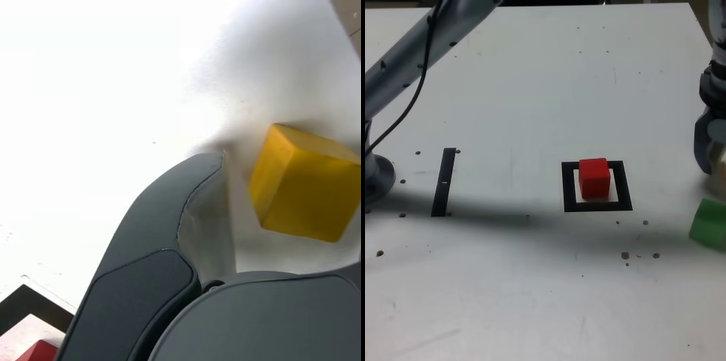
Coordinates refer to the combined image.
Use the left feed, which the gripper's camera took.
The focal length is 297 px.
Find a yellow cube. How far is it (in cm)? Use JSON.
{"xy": [315, 186], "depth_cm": 12.7}
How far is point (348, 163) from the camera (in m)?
0.12
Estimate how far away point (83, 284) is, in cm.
18.8
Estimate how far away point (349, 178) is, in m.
0.13
